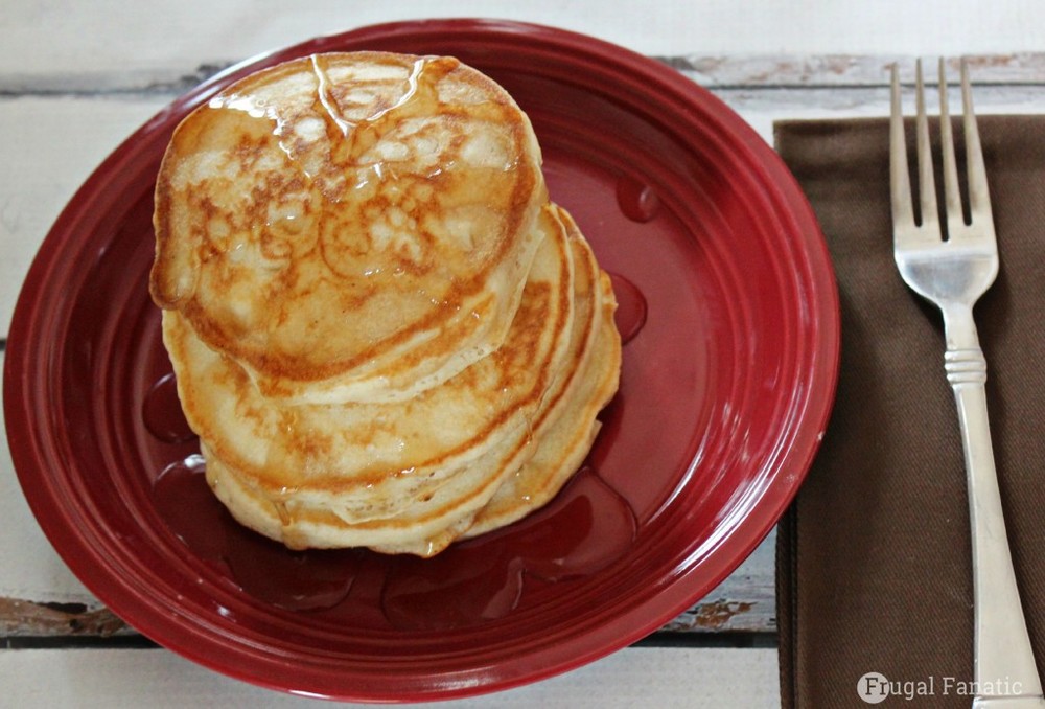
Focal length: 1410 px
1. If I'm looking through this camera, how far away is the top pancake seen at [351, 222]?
361 mm.
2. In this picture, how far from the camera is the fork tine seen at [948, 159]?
414 mm.
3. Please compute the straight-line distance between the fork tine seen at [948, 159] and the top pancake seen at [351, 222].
178 mm.
